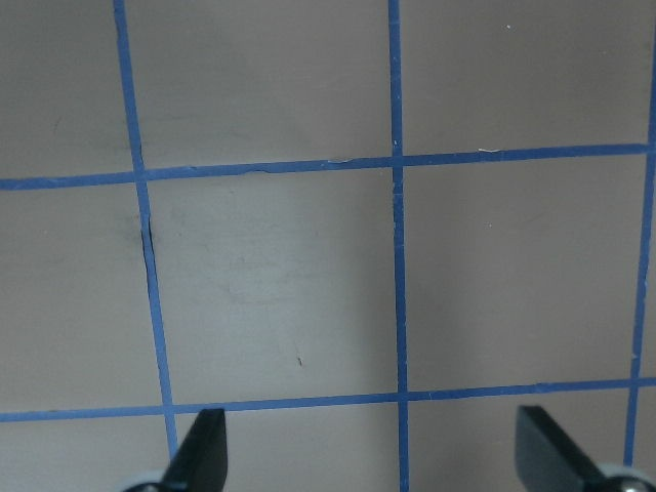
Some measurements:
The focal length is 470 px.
For the spot at [600, 454] and the spot at [169, 127], which is farther from the camera?
=> the spot at [600, 454]
How far does the camera sit from the spot at [568, 146]? (in mm)
=> ~443 mm
I want to know how far the spot at [122, 116] is from the camera. (in mm)
=> ~432 mm
From this vantage point, how far off is the spot at [29, 128]? (in mm)
=> ~432 mm
How far is the spot at [600, 454] away from the spot at [29, 128]? (in mm)
=> ~655 mm
Let me know the depth of the spot at [214, 397]. (in mm)
=> ~484 mm
How far does the spot at [365, 85] lie from the point of view of this shot? (in mm)
=> ~430 mm
